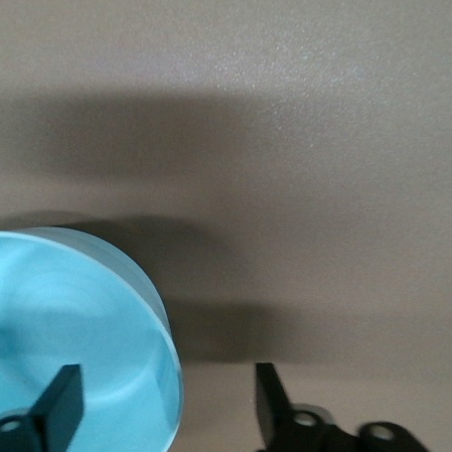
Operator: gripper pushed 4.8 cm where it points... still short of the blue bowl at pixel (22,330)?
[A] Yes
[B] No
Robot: [B] No
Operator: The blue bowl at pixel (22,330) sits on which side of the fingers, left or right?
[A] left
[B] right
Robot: [A] left
